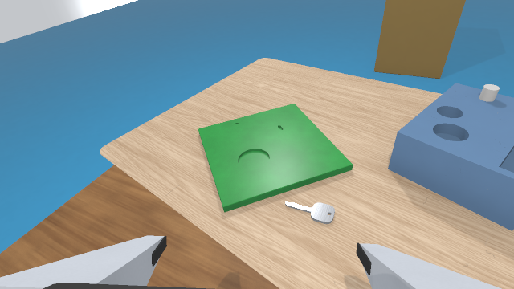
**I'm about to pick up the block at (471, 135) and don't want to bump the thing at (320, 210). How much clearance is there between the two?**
0.09 m

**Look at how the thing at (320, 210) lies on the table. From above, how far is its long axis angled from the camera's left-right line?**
23°

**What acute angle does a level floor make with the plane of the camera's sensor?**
52°

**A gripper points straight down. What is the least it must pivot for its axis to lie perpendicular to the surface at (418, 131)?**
0°

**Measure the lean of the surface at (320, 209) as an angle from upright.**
90°

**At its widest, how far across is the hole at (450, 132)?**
0.03 m

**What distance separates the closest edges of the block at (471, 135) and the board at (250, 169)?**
0.04 m

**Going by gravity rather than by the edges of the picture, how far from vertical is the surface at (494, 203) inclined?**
0°

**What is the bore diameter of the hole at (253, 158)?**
0.04 m

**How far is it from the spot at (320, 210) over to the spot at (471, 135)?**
0.17 m

